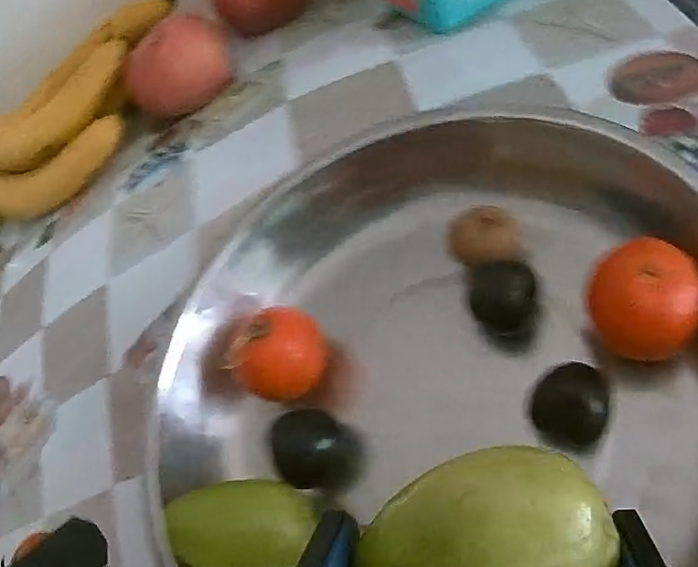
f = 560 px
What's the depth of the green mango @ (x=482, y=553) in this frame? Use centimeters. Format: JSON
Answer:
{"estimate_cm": 8.9}
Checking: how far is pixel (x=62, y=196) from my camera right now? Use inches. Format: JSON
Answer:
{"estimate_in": 15.4}
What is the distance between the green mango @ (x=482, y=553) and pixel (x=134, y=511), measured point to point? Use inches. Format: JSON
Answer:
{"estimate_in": 8.0}
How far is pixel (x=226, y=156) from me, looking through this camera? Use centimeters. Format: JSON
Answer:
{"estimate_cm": 32.5}
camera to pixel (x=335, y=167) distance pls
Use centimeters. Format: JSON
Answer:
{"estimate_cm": 23.6}
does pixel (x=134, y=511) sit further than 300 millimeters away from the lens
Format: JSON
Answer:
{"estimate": false}
